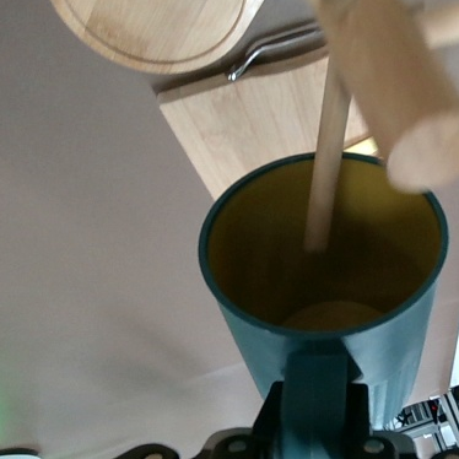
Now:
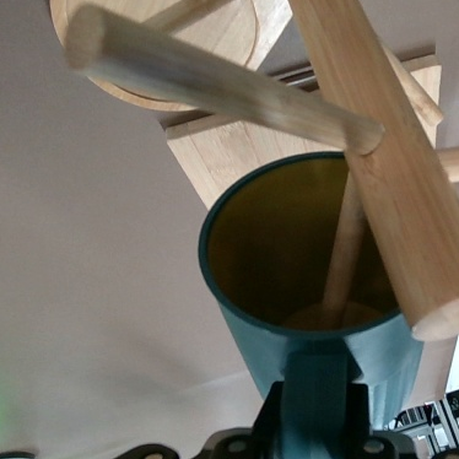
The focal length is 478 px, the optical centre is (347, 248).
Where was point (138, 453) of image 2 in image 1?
on the gripper
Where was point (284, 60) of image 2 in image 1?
[273, 21]
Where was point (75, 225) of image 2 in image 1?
[70, 199]
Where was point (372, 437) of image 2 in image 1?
on the gripper
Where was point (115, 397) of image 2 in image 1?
[117, 388]
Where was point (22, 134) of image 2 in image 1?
[14, 99]
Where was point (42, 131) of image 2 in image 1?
[34, 96]
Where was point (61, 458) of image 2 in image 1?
[64, 455]
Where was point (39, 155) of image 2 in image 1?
[32, 122]
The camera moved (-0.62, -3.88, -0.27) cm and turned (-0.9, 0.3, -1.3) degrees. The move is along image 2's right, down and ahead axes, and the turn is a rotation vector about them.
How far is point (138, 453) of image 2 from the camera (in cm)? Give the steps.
Same point in image 1: it moves with the camera, so can't triangulate
Depth by eye ≈ 11.2 cm
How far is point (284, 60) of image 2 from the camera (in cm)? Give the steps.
Same point in image 1: (273, 21)
Lens distortion: small
With the camera's turn undone = (273, 21) rotated by (0.9, -0.3, 1.3) degrees = (275, 10)
Shift in y = 10 − 60 = -50 px
Pixels from centre = 10 − 248 = -238 px
Depth = (focal length × move down − pixels from centre × move ahead) ÷ shift = (478 × (-3.88) − (-238) × (-0.27)) ÷ (-50) = (-1854.64 − 64.26) ÷ (-50) = -1918.9 ÷ (-50) = 38.4 cm
